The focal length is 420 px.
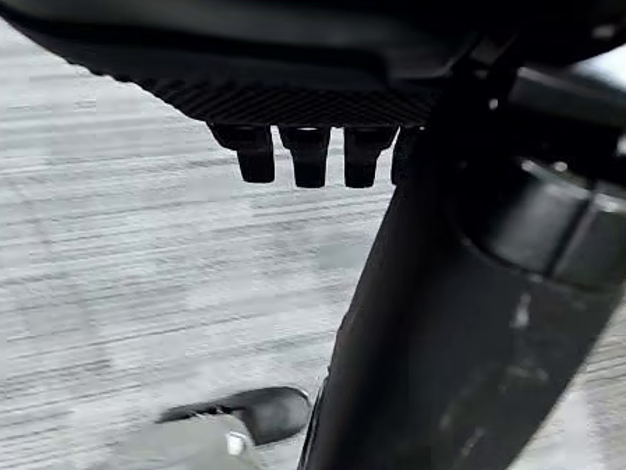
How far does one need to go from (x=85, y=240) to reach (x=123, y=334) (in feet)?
0.466

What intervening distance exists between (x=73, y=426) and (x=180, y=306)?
0.194 meters

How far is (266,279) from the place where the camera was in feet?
2.030

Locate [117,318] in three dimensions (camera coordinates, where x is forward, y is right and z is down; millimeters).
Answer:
(592, -263, 114)

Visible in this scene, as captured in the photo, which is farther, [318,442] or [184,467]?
[184,467]

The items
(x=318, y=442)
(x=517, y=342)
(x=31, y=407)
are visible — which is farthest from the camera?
(x=31, y=407)

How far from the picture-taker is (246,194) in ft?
2.135

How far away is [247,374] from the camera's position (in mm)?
585

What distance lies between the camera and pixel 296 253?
2.077 ft

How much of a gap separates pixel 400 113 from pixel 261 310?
21.69 inches

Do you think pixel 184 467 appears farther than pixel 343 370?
Yes

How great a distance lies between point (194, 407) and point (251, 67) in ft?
1.932

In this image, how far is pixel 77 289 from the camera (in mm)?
599

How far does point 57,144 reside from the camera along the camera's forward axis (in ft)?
2.118

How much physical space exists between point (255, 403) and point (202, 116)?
532 mm

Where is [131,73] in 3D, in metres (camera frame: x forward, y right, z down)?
(0.065, -0.027, -0.024)

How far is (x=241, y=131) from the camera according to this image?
12.6 cm

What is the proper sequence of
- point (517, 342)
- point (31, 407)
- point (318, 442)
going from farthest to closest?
point (31, 407) > point (318, 442) > point (517, 342)

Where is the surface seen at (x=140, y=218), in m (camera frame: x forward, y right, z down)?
(0.628, -0.247, -0.024)

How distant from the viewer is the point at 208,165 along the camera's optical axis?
65.8 cm

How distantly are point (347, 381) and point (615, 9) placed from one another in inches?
2.40

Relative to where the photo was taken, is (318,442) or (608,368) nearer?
(318,442)

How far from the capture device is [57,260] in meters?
0.606
